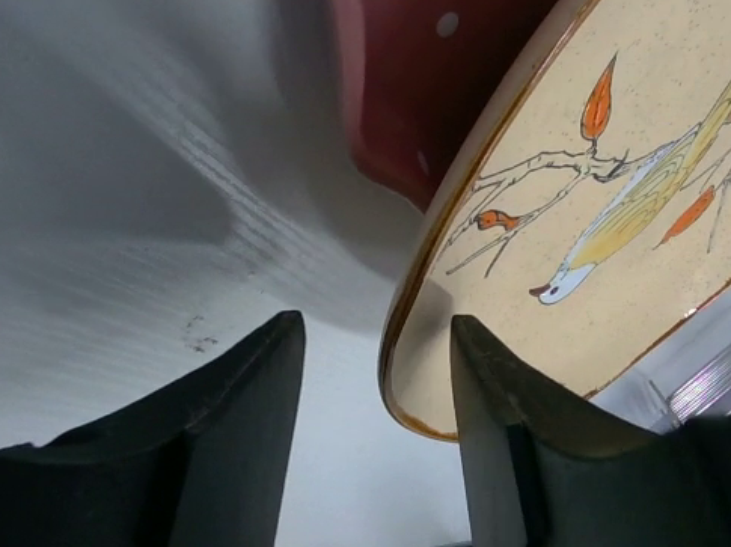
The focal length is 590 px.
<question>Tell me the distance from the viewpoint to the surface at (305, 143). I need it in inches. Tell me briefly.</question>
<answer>Along the camera's viewing axis, the surface at (305, 143) is 5.4 in out.</answer>
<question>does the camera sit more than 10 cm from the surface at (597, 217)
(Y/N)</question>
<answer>Y</answer>
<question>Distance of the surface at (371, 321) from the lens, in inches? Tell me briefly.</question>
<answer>From where the picture was taken, the surface at (371, 321) is about 8.3 in away.</answer>
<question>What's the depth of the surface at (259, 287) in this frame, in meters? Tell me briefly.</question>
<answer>The surface at (259, 287) appears at a camera distance of 0.166 m.</answer>
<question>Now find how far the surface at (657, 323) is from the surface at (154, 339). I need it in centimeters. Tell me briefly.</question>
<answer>The 3D distance between the surface at (154, 339) and the surface at (657, 323) comes to 19.4 cm.</answer>
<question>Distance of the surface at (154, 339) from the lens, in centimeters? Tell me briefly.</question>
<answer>From the viewpoint of this photo, the surface at (154, 339) is 15.9 cm away.</answer>
